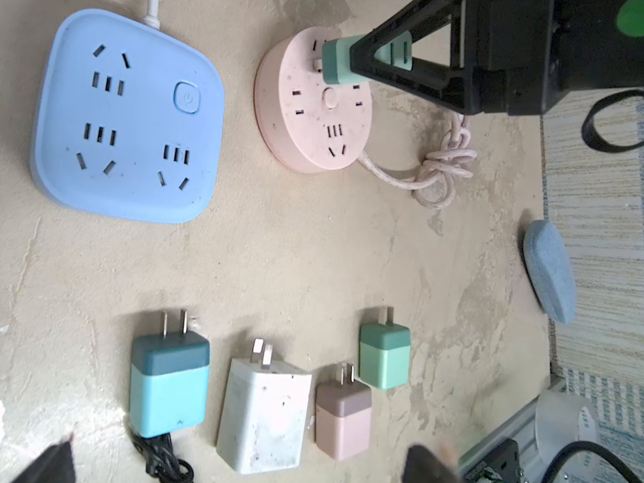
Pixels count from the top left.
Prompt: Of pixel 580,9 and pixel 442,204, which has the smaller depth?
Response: Pixel 580,9 is closer to the camera.

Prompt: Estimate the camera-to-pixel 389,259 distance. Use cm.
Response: I'd estimate 39.0 cm.

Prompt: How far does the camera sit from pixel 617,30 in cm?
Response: About 17.2 cm from the camera.

